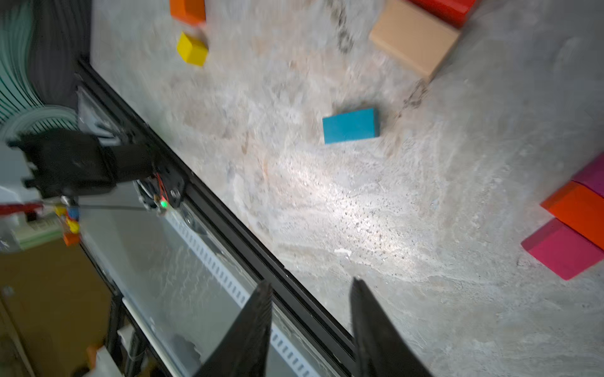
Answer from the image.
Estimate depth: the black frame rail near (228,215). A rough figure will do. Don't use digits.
Thirty-three centimetres.

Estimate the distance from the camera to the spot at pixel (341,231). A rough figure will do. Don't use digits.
Twenty-five centimetres.

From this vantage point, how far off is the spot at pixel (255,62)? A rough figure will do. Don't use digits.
Twenty-six centimetres.

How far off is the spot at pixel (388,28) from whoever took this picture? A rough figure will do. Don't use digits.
Seventeen centimetres.

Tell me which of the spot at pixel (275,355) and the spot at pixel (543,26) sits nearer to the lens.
The spot at pixel (543,26).

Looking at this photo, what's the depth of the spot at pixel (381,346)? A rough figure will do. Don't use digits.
Six centimetres.

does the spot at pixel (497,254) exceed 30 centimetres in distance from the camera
No.

